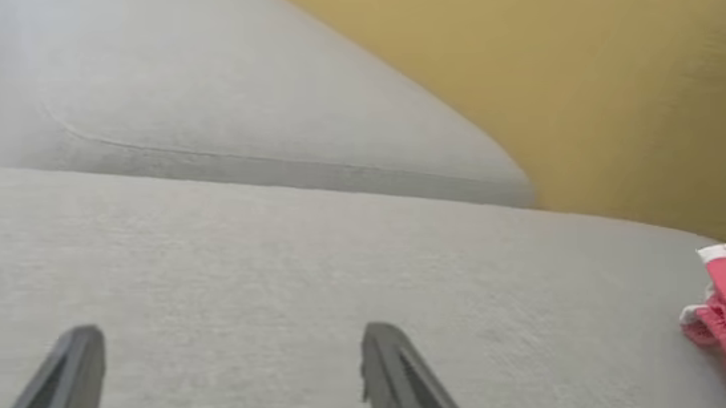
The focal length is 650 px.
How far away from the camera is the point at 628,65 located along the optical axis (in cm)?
76.5

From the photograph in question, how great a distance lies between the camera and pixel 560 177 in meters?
0.813

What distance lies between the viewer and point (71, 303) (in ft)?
0.753

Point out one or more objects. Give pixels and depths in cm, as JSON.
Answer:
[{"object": "yellow backrest", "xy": [572, 13], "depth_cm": 83.1}]

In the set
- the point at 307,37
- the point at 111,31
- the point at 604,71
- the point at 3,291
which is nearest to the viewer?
the point at 3,291

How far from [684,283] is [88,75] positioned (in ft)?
1.674

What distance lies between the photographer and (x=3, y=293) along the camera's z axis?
0.731ft

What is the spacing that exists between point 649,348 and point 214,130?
378 mm

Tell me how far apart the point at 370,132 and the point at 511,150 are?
0.859ft

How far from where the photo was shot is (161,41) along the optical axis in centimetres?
70.6

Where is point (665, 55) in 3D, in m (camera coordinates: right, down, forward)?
(0.295, -0.144, 0.737)

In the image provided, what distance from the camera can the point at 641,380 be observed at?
32.2 centimetres

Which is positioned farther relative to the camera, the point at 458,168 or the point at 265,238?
the point at 458,168

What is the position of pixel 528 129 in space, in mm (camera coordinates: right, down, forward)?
(194, -86, 855)

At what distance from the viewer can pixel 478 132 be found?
829 mm

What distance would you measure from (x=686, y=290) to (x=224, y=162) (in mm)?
354

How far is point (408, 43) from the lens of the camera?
1.089m

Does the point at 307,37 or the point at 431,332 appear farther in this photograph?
the point at 307,37
